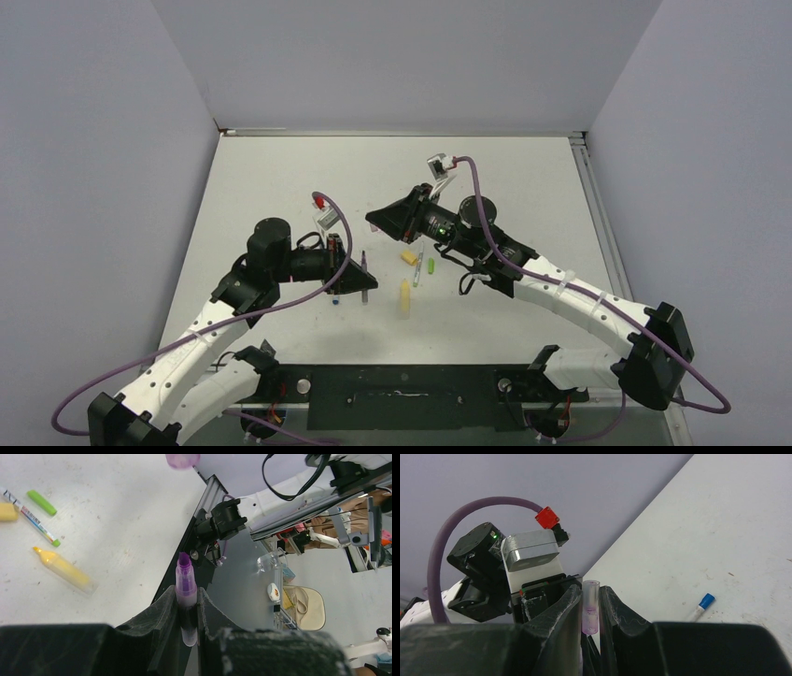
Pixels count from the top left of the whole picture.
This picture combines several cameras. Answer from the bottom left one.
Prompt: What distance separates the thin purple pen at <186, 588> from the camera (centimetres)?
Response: 9.9

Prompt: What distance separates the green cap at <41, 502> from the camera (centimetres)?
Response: 30.5

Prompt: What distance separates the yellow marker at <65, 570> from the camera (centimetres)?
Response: 30.0

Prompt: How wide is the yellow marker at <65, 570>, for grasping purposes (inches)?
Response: 1.0

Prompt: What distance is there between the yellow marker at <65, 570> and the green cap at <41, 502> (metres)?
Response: 0.112

